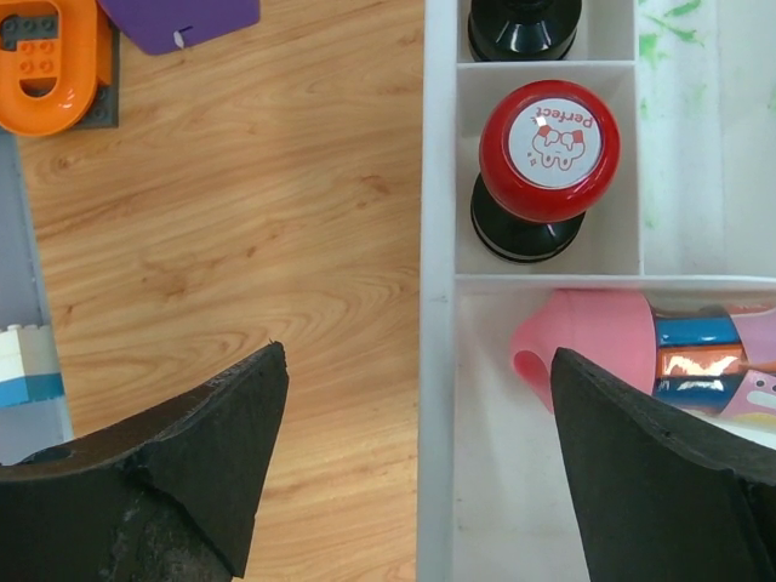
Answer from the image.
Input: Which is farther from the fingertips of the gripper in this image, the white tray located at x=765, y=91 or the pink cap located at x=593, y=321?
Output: the white tray
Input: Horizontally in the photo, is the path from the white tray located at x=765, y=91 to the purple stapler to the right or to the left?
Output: left
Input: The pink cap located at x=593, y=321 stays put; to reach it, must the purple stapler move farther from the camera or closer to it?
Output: closer
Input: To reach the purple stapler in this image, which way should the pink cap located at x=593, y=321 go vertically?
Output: up
